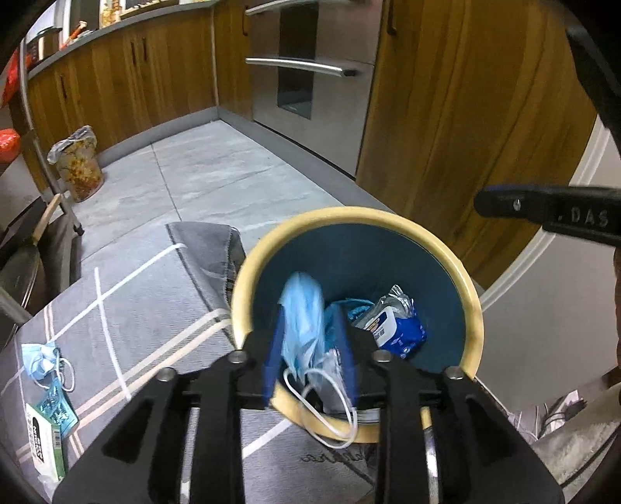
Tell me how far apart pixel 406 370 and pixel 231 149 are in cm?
108.5

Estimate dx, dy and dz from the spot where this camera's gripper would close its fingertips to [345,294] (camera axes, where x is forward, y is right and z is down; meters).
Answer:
(0.270, 0.064, 0.033)

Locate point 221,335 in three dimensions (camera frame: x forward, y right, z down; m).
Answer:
(0.212, -0.084, 0.078)

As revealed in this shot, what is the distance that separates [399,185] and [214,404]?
55.0 cm

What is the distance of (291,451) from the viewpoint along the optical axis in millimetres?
147

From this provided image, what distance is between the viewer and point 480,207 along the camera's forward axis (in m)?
0.129

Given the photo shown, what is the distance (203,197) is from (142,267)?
522 millimetres

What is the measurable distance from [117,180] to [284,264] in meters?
1.064

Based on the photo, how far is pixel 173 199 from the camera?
71.4cm

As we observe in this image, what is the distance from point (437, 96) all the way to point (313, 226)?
1.147ft

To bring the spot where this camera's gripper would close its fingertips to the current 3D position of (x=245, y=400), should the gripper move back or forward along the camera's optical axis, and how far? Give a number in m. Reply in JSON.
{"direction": "back", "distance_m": 0.067}

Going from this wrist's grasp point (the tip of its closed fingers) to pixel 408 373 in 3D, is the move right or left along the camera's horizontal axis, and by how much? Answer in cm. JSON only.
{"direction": "right", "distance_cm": 3.3}

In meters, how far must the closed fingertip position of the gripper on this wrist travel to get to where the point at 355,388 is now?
0.065

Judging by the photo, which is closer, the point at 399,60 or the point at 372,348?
the point at 372,348

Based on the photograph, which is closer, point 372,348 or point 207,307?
point 372,348

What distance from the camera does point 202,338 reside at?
0.684 feet

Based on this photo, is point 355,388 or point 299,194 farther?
point 299,194

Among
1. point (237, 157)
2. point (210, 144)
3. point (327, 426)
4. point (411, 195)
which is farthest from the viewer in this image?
point (210, 144)

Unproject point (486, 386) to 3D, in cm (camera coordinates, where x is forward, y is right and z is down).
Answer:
(36.4, 40.6, 30.0)

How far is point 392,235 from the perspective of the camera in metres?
0.296

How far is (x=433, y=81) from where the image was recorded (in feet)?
1.007

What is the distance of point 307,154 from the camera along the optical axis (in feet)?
2.425

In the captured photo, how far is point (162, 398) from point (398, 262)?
31.7 cm

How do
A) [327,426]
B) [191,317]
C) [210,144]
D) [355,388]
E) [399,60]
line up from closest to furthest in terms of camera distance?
[355,388] → [327,426] → [191,317] → [399,60] → [210,144]

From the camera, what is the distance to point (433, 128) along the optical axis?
36.5 cm

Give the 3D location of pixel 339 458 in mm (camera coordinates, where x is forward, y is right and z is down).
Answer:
(144, 26, 171)

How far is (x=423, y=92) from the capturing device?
0.337 metres
